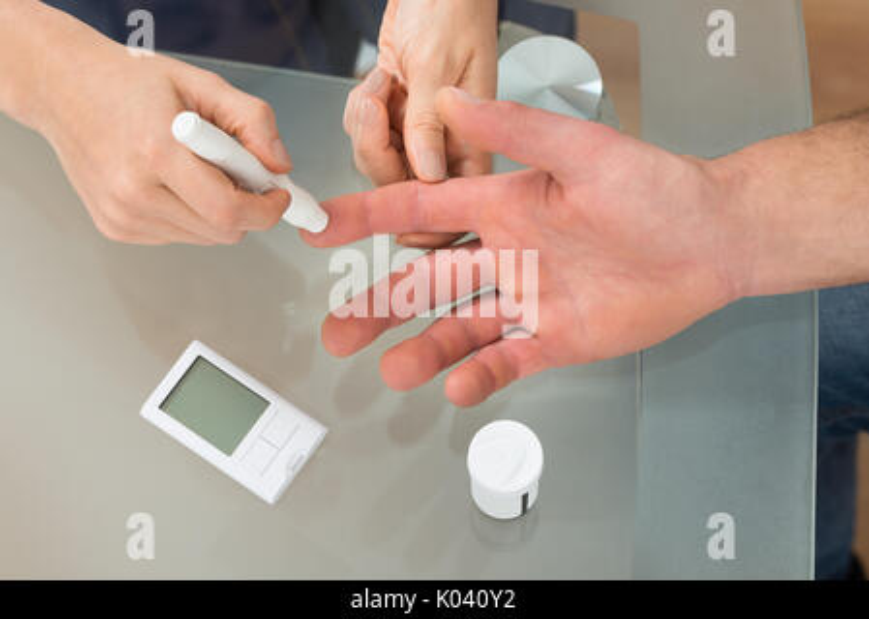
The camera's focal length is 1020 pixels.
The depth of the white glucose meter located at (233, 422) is 52.6 centimetres.
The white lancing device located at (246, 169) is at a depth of 46.8 centimetres.
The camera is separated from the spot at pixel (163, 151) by 47.1 centimetres.
